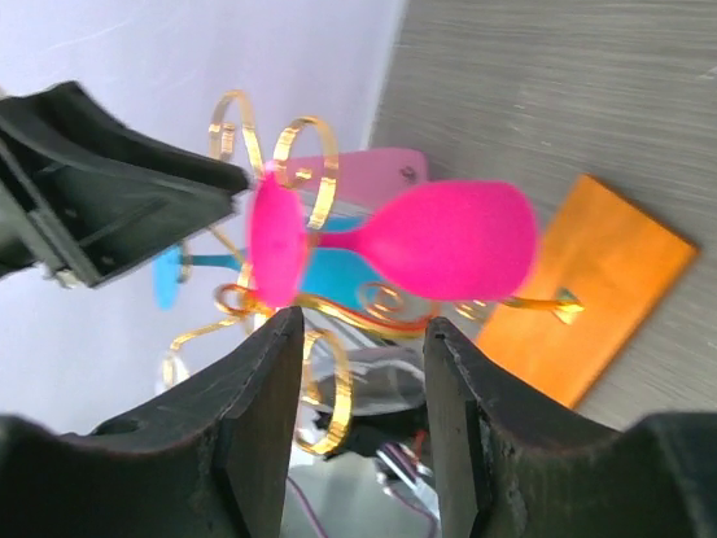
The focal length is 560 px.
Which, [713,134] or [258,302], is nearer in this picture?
[258,302]

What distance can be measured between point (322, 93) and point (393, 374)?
417mm

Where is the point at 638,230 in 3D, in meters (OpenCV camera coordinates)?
(0.230, -0.032, 0.452)

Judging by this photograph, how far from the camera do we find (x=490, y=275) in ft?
1.113

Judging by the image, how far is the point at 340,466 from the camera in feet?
2.635

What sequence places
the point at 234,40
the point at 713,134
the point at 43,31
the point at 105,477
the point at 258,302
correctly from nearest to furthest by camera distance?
the point at 105,477, the point at 258,302, the point at 713,134, the point at 43,31, the point at 234,40

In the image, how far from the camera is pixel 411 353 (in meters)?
0.691

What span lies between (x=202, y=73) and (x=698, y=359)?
63.1cm

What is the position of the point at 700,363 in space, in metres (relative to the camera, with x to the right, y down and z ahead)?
(0.266, 0.074, 0.428)

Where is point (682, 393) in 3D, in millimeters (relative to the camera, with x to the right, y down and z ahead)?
(258, 99, 439)

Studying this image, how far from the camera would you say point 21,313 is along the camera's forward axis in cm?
70.1

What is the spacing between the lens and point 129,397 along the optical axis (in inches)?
32.39

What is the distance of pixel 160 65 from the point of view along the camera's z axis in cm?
68.2

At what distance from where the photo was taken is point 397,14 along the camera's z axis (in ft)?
2.472

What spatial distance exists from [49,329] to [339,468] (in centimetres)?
42.9

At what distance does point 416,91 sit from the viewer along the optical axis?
2.338 ft

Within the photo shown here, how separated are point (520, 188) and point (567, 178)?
54mm

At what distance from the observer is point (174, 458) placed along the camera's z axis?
2.08 inches

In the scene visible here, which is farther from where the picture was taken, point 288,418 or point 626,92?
point 626,92

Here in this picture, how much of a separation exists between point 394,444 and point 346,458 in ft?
0.542

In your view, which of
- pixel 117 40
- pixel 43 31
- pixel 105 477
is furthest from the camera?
pixel 117 40

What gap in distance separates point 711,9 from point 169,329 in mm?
739

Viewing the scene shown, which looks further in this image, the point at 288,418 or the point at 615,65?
the point at 615,65
